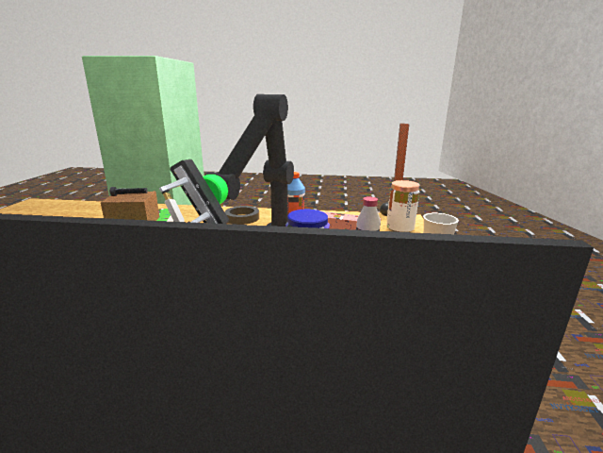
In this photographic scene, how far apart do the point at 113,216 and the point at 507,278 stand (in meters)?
0.87

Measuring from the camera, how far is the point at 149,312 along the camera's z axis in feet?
1.58

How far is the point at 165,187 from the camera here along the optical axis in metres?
0.52

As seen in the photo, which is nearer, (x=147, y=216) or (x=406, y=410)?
(x=406, y=410)

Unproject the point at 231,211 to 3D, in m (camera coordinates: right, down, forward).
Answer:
(-0.219, -0.045, 1.089)

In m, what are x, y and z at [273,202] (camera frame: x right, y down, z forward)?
(-0.071, -0.061, 0.895)

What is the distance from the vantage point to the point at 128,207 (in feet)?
2.89

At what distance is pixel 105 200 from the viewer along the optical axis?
34.84 inches

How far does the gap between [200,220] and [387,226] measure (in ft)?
1.97

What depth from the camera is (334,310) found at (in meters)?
0.45

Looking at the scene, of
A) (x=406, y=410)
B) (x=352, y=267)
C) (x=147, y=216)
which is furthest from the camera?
(x=147, y=216)

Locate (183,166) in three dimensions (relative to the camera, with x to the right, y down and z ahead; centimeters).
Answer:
(-20.4, -10.3, 60.2)

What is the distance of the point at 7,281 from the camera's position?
0.49 meters

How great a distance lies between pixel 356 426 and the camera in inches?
20.39

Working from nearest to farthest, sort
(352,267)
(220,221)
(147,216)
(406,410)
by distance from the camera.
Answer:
(352,267) → (406,410) → (220,221) → (147,216)

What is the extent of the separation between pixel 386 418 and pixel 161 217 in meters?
0.78

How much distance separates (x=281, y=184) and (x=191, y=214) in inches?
15.23

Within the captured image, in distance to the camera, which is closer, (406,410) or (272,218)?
(406,410)

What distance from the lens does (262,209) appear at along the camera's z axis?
1.16 meters

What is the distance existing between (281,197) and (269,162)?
92mm

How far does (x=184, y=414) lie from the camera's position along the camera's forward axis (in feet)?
1.80

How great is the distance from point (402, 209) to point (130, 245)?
711 millimetres

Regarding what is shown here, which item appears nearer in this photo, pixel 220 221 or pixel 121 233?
pixel 121 233
